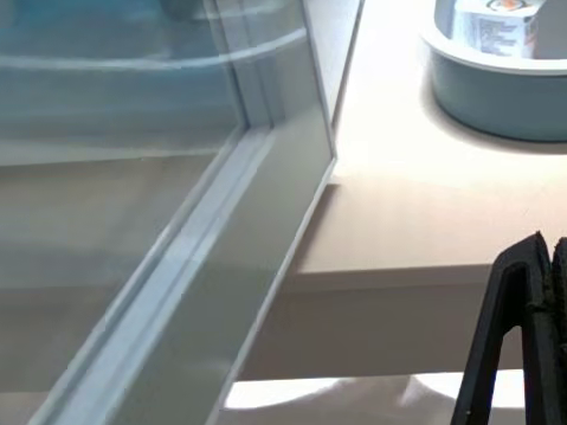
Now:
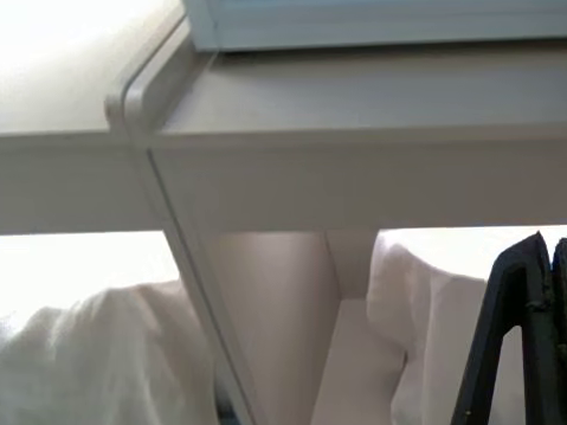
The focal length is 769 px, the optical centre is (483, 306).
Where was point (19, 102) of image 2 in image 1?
out of view
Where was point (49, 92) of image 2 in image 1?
out of view
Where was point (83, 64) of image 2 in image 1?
out of view
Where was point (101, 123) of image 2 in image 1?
out of view
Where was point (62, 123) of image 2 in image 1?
out of view
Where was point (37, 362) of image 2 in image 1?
out of view
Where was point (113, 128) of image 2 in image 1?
out of view
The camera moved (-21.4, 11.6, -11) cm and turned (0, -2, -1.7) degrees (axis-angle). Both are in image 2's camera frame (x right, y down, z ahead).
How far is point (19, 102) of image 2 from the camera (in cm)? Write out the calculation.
Same point in image 1: out of view, so can't triangulate
Estimated depth ≈ 63.6 cm
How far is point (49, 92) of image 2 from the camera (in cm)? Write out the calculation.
Same point in image 1: out of view, so can't triangulate
Estimated depth ≈ 64.5 cm
